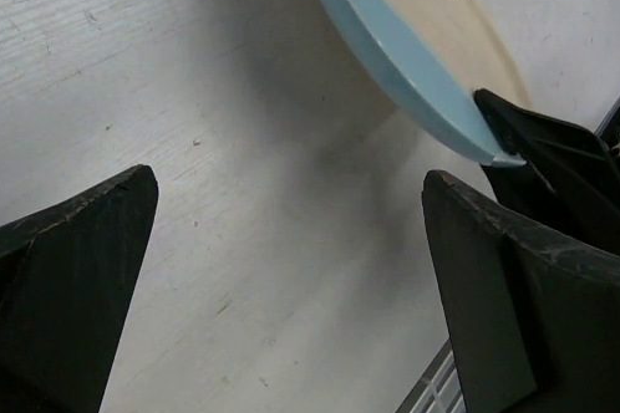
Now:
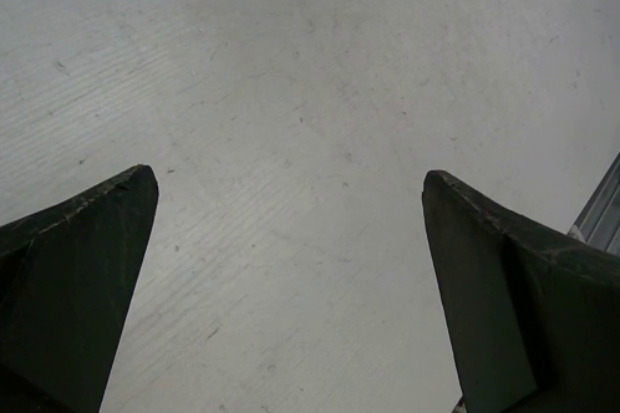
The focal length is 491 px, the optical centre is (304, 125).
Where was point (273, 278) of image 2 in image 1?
[282, 256]
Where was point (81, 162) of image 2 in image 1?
[108, 128]
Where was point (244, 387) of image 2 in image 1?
[246, 360]
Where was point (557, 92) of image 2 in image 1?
[542, 90]
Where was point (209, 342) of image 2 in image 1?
[218, 317]
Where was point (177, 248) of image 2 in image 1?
[196, 223]
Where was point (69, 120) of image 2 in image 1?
[98, 80]
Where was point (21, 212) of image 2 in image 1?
[43, 178]
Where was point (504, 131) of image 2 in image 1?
hidden
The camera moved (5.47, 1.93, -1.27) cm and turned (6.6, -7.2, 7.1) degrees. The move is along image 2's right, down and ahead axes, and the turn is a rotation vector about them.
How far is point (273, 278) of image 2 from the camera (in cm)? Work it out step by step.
Same point in image 1: (282, 256)
Lens distortion: small
Corrected for the turn = (282, 256) rotated by (-6.6, 7.2, -7.1) degrees = (365, 317)
Parallax in x = 365 - 273 = 92 px
Pixels from centre = 365 - 304 = 61 px
Depth = (focal length * move right - pixels from centre * move ahead) / parallax = (491 * 5.47 - 61 * (-1.27)) / 92 = (2685.77 - (-77.47)) / 92 = 2763.24 / 92 = 30.0 cm
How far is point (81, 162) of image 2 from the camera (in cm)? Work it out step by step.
Same point in image 1: (108, 128)
Lens distortion: small
Corrected for the turn = (108, 128) rotated by (-6.6, 7.2, -7.1) degrees = (180, 203)
Parallax in x = 180 - 81 = 99 px
Pixels from centre = 180 - 304 = -124 px
Depth = (focal length * move right - pixels from centre * move ahead) / parallax = (491 * 5.47 - (-124) * (-1.27)) / 99 = (2685.77 - 157.48) / 99 = 2528.29 / 99 = 25.5 cm
